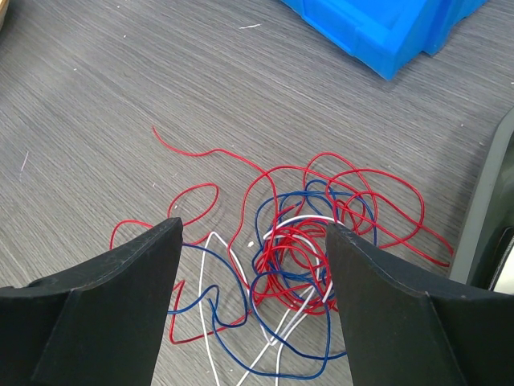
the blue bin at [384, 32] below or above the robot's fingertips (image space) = above
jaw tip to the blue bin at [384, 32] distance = 8 in
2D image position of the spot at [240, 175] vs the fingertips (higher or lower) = higher
